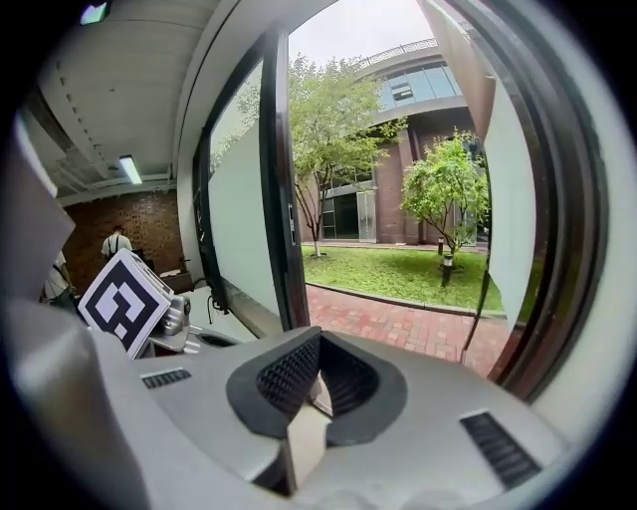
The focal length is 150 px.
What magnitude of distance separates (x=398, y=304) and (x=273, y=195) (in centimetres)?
203.0

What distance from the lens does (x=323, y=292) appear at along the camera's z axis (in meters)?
2.487

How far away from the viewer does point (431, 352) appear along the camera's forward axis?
0.991m

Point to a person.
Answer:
[117, 241]

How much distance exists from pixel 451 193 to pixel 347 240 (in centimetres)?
592.9

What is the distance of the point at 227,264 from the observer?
52.61 inches

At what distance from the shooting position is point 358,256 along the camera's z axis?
4.572 meters

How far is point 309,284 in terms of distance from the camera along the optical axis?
9.430 feet

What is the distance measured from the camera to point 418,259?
141.11 inches

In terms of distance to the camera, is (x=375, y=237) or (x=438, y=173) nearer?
(x=438, y=173)

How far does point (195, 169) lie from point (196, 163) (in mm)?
108

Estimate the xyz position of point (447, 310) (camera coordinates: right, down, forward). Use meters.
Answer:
(1.554, 0.723, 1.433)

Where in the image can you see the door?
[507, 189]

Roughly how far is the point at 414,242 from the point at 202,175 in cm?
663.6

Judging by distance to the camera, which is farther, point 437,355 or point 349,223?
point 349,223

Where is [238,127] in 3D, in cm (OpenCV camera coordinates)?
(-58.2, -87.8, 80.8)

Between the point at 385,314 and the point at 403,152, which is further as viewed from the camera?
the point at 403,152

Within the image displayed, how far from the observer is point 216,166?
3.881ft

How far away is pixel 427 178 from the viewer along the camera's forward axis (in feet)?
8.225
